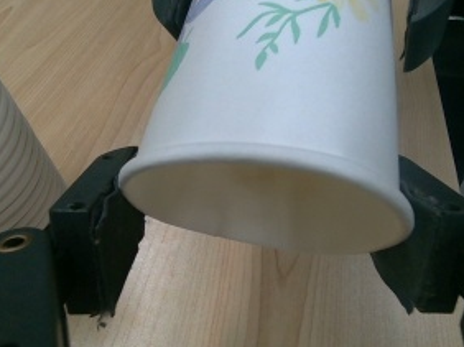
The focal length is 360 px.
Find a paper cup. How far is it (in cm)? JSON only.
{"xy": [277, 66], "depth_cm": 6.6}
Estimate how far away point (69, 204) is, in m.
0.077
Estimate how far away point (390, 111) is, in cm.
7.4
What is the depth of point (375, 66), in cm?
7.3
